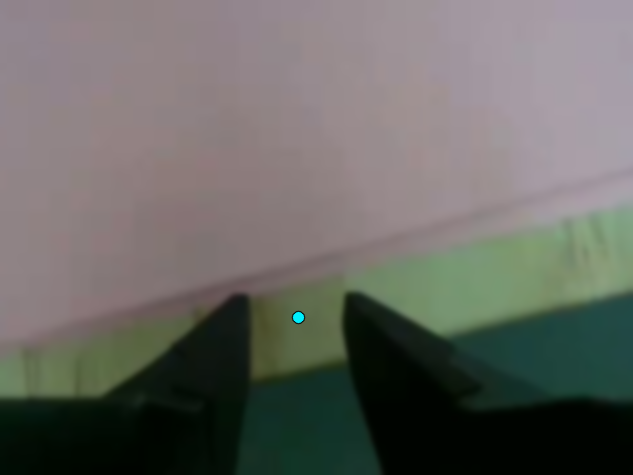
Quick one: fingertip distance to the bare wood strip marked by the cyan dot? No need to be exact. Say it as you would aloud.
One centimetre.

